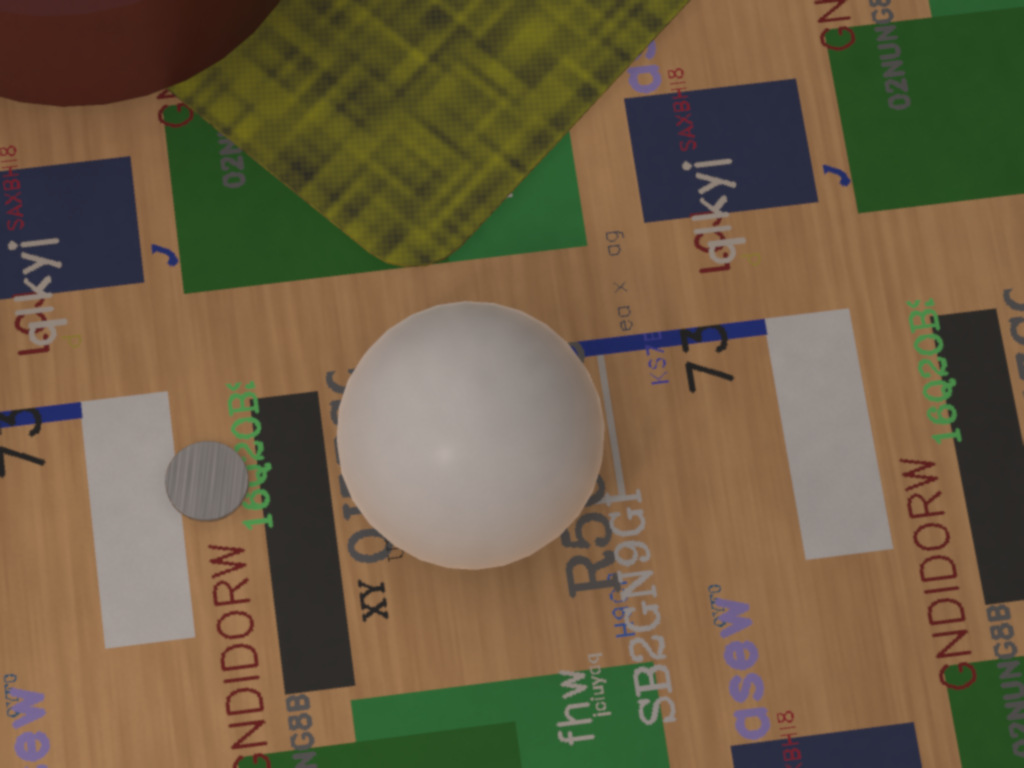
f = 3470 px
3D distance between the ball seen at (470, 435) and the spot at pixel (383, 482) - 0.023 m
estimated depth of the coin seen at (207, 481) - 0.778 m
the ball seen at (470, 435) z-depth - 0.725 m
